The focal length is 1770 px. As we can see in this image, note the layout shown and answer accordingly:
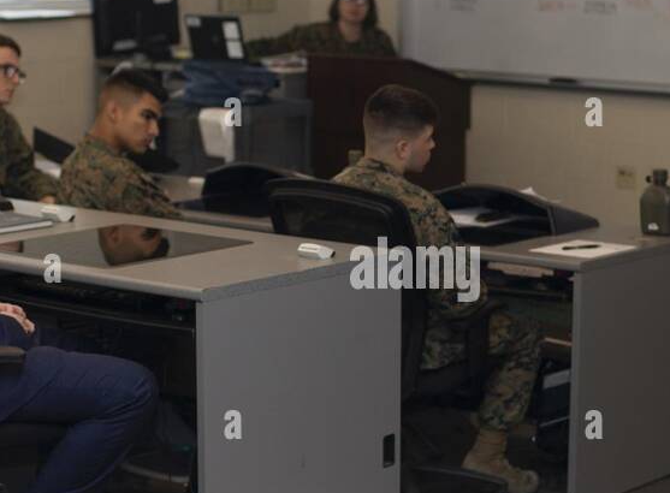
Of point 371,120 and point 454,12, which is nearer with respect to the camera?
point 371,120

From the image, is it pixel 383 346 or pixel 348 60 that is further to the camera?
pixel 348 60

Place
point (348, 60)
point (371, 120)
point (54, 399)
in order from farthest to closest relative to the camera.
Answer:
point (348, 60) > point (371, 120) > point (54, 399)

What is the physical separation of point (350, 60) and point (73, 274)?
156 inches

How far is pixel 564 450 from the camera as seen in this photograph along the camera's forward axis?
4.92 metres

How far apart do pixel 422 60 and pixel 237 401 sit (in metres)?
5.04

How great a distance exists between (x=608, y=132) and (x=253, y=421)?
4514 millimetres

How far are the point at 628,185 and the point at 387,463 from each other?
13.2 feet

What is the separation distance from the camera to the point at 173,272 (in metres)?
3.97

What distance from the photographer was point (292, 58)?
27.3ft

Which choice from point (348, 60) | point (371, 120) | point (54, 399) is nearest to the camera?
point (54, 399)

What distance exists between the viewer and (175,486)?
4.76 meters

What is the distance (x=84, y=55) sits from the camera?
27.1 feet

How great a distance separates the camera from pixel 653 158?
798 centimetres

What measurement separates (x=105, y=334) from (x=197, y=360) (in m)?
0.83

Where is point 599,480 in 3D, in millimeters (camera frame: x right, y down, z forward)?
(704, 622, 4673)

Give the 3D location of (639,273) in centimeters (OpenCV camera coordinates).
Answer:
(81, 7, 469)

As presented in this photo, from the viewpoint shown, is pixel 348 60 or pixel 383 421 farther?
pixel 348 60

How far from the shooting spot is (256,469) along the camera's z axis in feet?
13.0

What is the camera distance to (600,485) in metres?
4.68

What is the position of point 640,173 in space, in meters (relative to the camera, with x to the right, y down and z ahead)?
(1.39, -0.33, 8.04)

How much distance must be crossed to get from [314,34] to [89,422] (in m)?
4.93

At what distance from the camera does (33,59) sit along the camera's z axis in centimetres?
798
